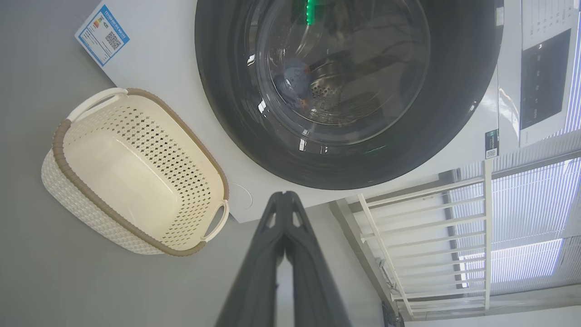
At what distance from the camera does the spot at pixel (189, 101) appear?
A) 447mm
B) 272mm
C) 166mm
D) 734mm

A)

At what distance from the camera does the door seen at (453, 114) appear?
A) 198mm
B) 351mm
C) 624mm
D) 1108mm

B)

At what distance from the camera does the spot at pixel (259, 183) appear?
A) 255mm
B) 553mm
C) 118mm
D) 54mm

B)

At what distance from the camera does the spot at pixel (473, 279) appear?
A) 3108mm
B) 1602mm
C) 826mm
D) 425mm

B)

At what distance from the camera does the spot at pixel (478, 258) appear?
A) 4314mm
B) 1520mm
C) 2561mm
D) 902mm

B)

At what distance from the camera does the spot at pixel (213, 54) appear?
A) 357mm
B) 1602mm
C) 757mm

A)

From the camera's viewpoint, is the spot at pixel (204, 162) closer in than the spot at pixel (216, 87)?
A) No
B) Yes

A)

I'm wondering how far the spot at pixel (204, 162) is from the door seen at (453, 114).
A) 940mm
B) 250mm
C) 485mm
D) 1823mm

C)

